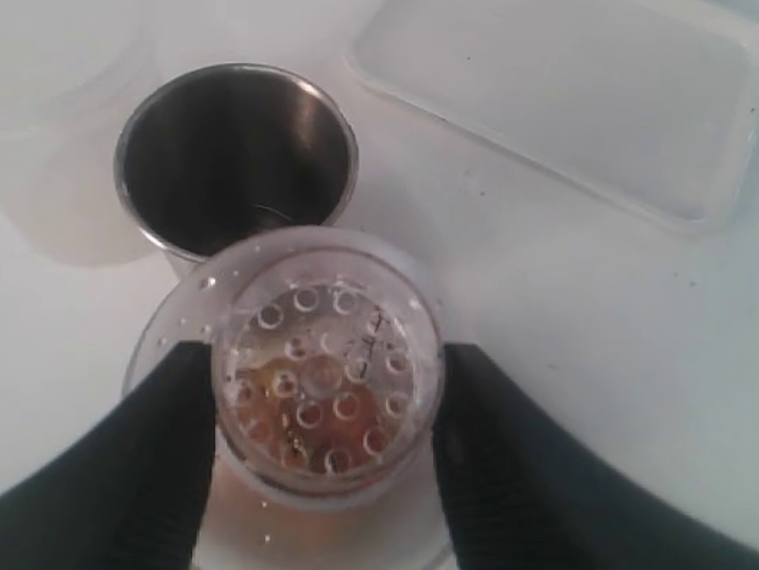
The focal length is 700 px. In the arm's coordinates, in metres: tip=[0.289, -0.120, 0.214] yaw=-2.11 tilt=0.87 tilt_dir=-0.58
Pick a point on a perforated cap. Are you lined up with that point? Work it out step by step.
Perforated cap: at (324, 371)
Where the gripper would land if lowered vertically: (295, 508)
Offset right in the image ≈ -0.001 m
Offset up in the image ≈ -0.002 m
Image right, in the arm's axes = (cos(yaw), sin(yaw)) = (cos(-2.11), sin(-2.11)) = (-0.513, -0.858)
Image up, in the arm's axes = (-sin(yaw), cos(yaw)) = (0.858, -0.513)
Move = offset right × image right + offset up × image up = -0.001 × (-0.513, -0.858) + (-0.002) × (0.858, -0.513) = (-0.001, 0.002) m
New position = tip + move = (0.289, -0.120) + (-0.001, 0.002) = (0.288, -0.118) m
Distance to move = √((-0.001)² + 0.002²) = 0.002 m
Lined up (within 0.02 m)? 0.002 < 0.02, so yes
